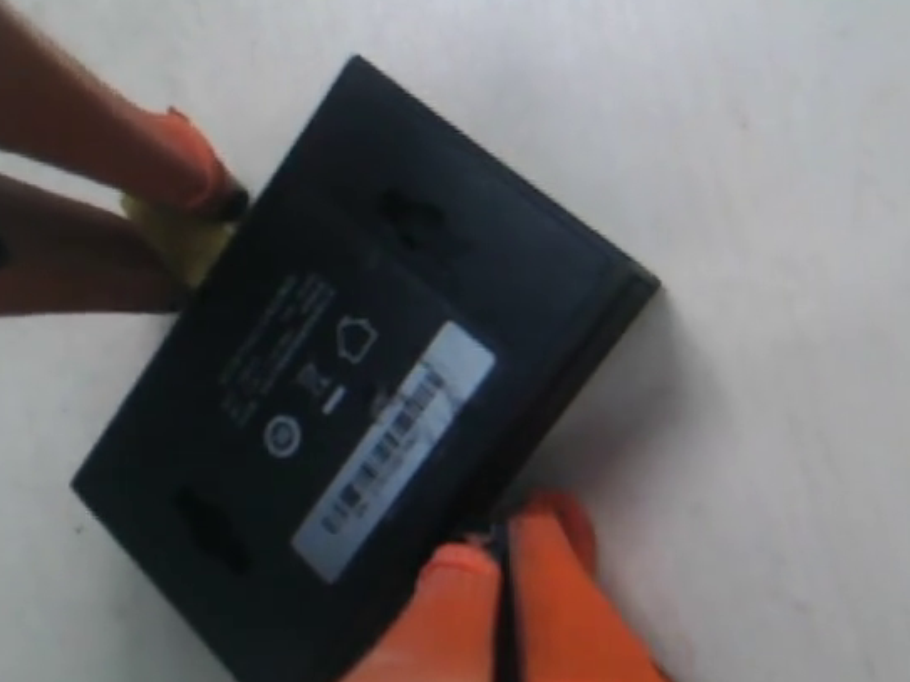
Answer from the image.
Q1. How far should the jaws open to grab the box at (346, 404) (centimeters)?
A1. 5.5

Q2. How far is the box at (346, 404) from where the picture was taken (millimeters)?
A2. 115

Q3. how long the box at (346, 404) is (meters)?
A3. 0.080

